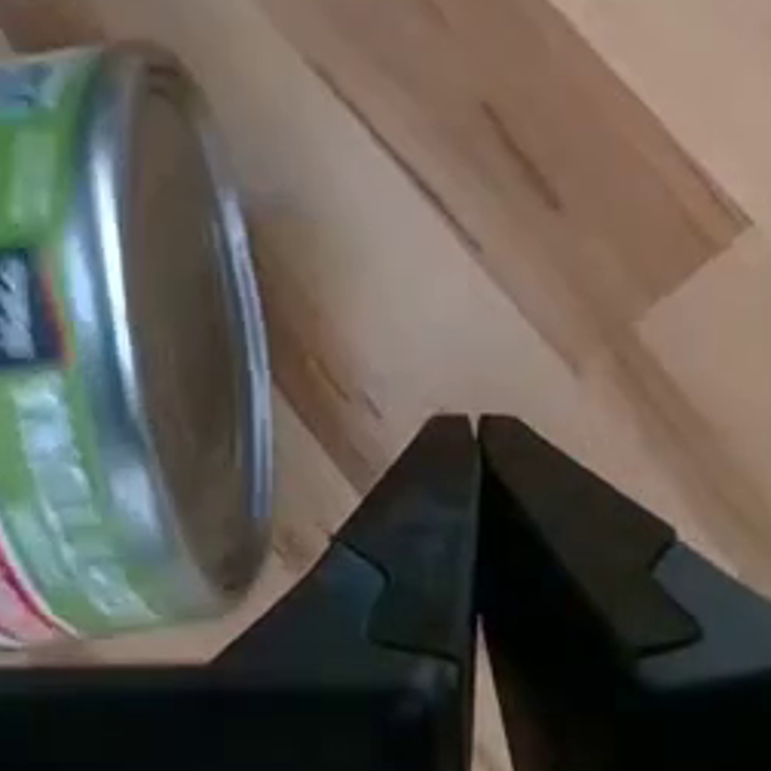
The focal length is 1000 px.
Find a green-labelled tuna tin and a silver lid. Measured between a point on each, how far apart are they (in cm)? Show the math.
Green-labelled tuna tin: at (47, 359), depth ≈ 10.7 cm
Silver lid: at (163, 301), depth ≈ 12.3 cm
Difference in the image plane ≈ 1.1 cm
Depth difference = 12.3 - 10.7 = 1.6 cm
Straight-line distance = √(difference in the image plane² + depth difference²) = √(1.1² + 1.6²) = 1.9 cm
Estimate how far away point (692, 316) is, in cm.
18.2
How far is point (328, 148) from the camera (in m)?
0.194
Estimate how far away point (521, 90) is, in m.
0.191
